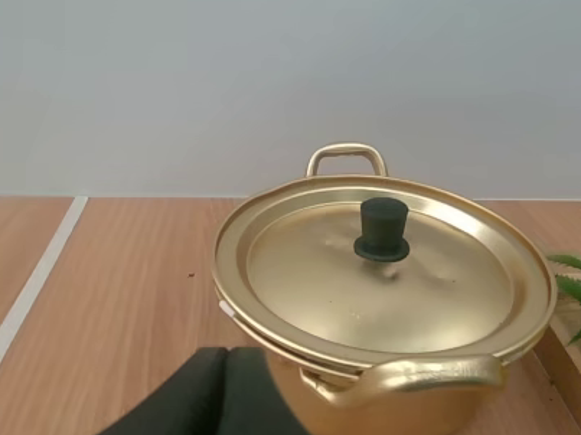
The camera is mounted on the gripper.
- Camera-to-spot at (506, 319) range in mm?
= 248
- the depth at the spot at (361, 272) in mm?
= 268
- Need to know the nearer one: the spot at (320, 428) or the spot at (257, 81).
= spot at (320, 428)
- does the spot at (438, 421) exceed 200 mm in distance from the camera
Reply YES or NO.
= YES
